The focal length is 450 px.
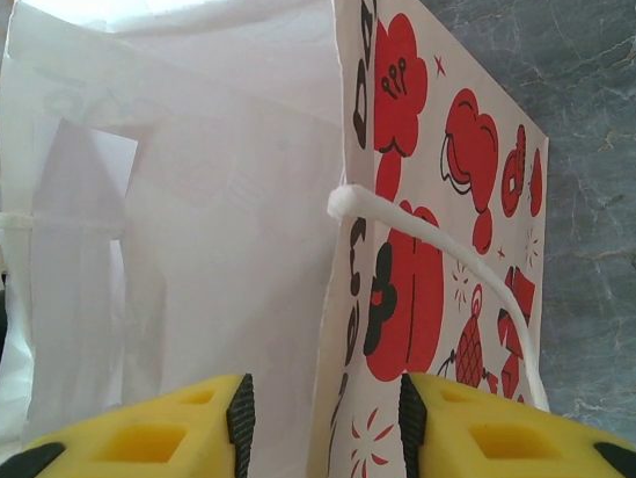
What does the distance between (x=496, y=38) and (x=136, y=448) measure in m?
0.328

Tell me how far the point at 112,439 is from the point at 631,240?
0.288 m

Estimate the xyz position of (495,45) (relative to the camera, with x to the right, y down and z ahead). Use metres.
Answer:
(0.123, -0.134, 0.306)

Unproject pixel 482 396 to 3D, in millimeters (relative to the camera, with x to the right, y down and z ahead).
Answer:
(28, 27, 78)

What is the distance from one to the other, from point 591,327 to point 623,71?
0.155m

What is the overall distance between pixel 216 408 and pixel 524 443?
4.8 centimetres

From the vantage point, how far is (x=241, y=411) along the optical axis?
0.084 m

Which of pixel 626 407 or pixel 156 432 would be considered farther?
pixel 626 407

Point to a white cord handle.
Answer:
(436, 232)

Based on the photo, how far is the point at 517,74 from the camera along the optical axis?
0.298 m

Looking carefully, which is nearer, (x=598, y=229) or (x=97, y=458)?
(x=97, y=458)

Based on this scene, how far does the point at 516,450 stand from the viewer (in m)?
0.071

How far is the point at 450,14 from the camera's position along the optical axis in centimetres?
32.7

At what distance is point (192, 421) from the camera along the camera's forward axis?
0.231 ft

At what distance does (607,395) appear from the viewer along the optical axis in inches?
10.44

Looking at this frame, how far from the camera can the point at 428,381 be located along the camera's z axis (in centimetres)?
8.4

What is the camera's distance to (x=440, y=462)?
2.58 inches

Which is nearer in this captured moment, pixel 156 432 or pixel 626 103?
pixel 156 432
